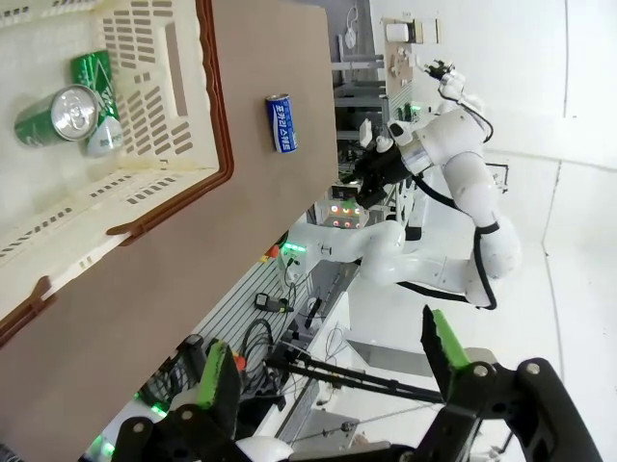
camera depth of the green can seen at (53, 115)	230 mm
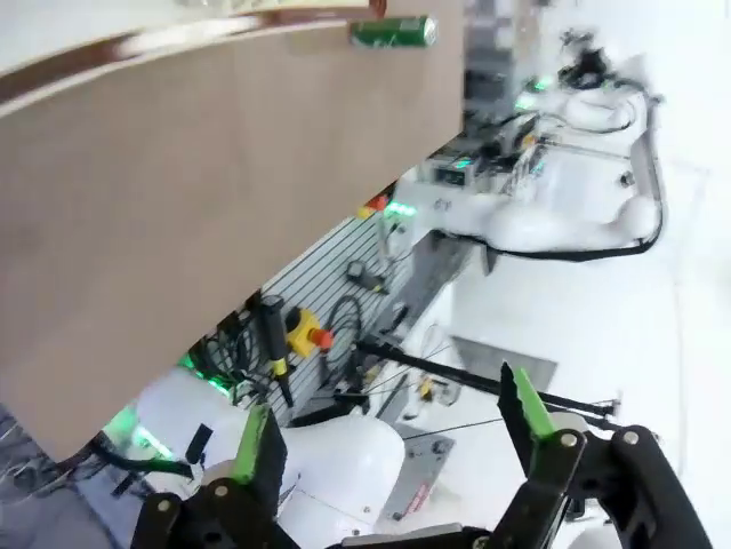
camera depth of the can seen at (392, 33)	542 mm
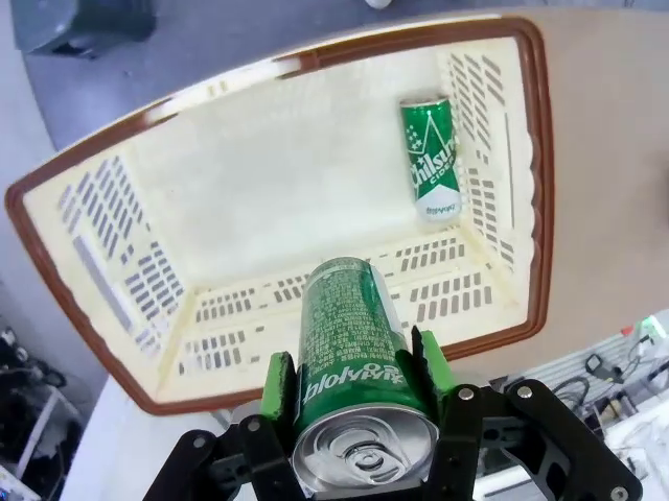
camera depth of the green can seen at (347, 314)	161 mm
